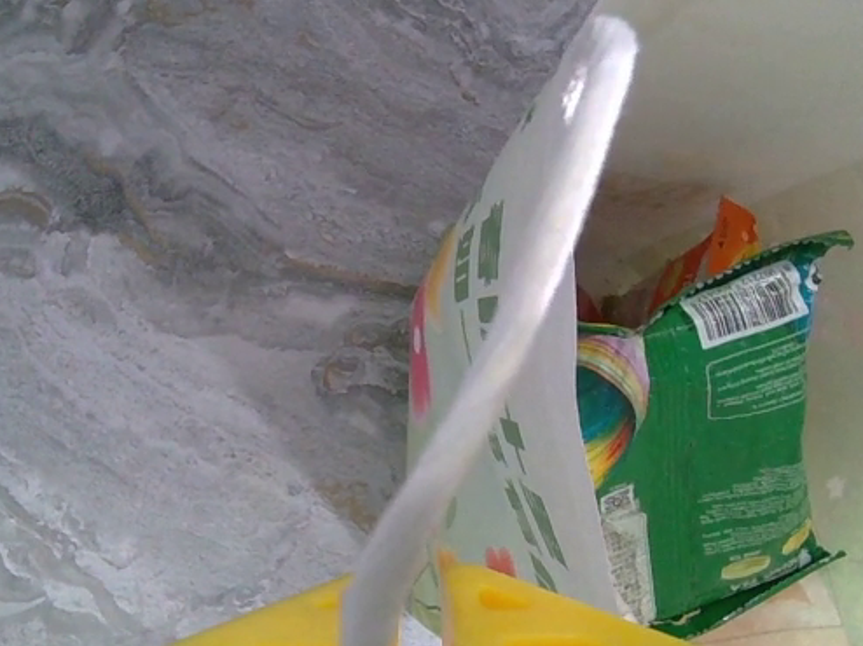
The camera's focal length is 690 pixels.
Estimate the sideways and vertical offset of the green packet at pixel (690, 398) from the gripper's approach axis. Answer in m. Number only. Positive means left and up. -0.079, -0.028
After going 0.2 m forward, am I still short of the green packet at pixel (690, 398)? No
